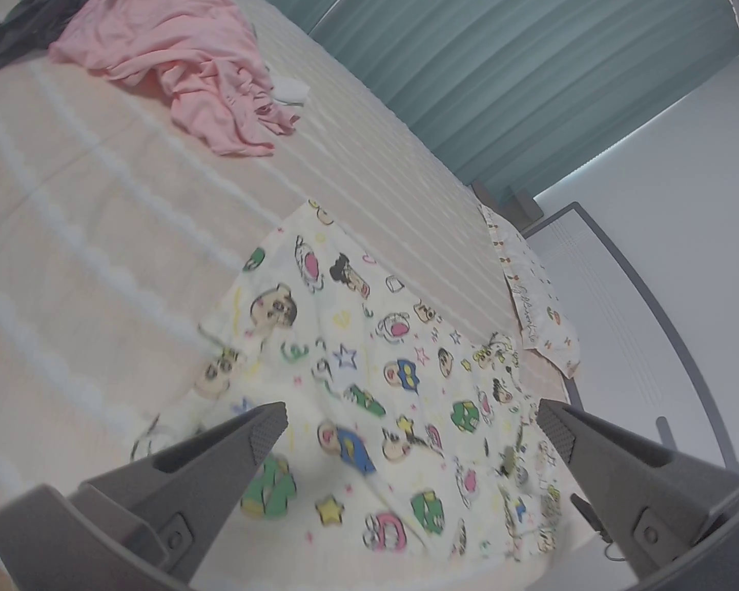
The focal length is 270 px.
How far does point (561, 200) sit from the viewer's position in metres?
1.278

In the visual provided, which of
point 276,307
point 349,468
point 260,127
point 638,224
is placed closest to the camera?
point 349,468

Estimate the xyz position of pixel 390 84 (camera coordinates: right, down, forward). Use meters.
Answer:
(0.076, -1.092, 1.132)

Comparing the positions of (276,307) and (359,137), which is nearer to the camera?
(276,307)

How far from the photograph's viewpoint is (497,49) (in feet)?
2.944

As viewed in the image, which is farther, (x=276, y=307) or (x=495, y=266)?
(x=495, y=266)

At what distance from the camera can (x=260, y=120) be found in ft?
1.171

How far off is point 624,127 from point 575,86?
1.589 ft

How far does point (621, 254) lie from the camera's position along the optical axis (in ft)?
2.789

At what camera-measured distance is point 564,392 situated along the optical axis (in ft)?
2.430

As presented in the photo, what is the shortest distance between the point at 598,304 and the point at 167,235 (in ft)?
4.262

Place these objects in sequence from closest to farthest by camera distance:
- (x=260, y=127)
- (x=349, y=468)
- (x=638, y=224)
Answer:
(x=349, y=468)
(x=260, y=127)
(x=638, y=224)

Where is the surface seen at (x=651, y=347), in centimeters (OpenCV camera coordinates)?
(96.8, 20.9, 60.6)

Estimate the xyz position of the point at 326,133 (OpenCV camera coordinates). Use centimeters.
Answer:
(-9.6, -32.5, 48.5)

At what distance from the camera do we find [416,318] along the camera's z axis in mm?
379

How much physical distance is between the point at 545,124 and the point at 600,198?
543 mm

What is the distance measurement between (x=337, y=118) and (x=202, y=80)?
391mm

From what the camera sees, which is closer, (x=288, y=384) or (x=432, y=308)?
(x=288, y=384)

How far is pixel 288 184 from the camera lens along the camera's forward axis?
33.7cm

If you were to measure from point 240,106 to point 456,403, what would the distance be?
497 mm

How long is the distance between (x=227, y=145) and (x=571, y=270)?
4.422ft

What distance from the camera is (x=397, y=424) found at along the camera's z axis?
26.3 centimetres

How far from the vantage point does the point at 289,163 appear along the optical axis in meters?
0.360
